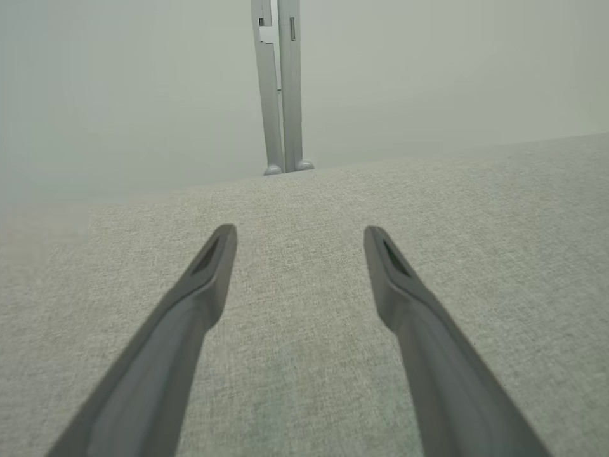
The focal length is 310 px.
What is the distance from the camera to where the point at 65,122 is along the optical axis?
1.612 feet

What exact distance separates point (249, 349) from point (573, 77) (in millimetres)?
958

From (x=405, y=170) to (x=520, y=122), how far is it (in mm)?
621

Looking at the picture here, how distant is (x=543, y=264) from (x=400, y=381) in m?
0.125

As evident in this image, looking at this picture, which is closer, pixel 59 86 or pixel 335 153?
pixel 59 86

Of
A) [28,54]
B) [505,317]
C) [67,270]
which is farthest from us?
[28,54]

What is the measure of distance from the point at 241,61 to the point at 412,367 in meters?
0.563

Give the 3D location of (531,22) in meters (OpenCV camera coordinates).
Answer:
(0.460, -0.418, 0.612)

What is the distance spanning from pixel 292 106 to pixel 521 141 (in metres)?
0.594

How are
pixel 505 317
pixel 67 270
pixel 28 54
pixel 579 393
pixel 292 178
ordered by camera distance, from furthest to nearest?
pixel 28 54 > pixel 292 178 > pixel 67 270 > pixel 505 317 > pixel 579 393

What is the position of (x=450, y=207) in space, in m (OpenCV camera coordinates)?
(0.116, -0.017, 0.249)

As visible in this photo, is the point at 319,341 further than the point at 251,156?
No

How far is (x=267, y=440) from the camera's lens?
0.395 ft

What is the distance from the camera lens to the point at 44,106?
1.539ft

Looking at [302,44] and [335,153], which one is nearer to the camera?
[302,44]

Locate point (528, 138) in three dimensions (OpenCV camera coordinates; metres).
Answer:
(0.558, -0.226, 0.776)

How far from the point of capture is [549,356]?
5.72 inches

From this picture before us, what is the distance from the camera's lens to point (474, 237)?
0.214 metres

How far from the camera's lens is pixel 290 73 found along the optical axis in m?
0.554

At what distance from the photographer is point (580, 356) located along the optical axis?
14.5cm

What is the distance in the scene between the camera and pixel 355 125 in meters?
0.641

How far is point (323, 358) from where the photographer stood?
0.147 metres

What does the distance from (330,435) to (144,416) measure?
93 millimetres
